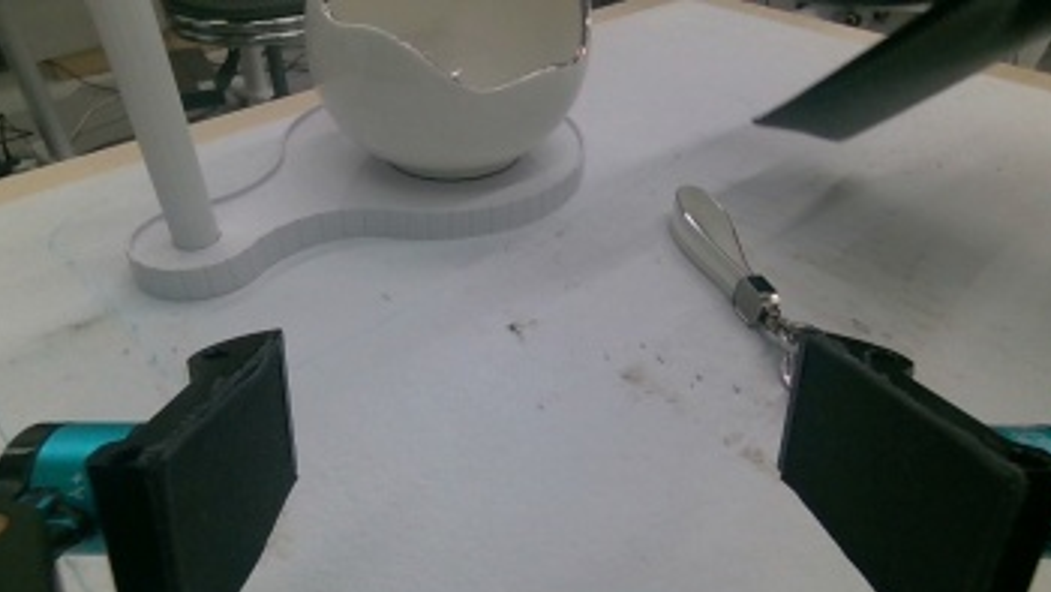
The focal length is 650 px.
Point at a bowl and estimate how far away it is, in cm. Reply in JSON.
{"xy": [445, 76], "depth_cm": 26.6}
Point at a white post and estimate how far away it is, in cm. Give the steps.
Position in the image: (178, 181)
Edge pixels: (135, 128), (180, 112)
Size in pixels = √((180 − 135)² + (128 − 112)²) = 48 px
Physical size ≈ 1.8 cm
Depth = focal length × physical size / size in pixels = 650 × 1.8 / 48 = 24.4 cm
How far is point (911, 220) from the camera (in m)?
0.334
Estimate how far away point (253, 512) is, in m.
0.090
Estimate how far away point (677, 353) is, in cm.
25.7
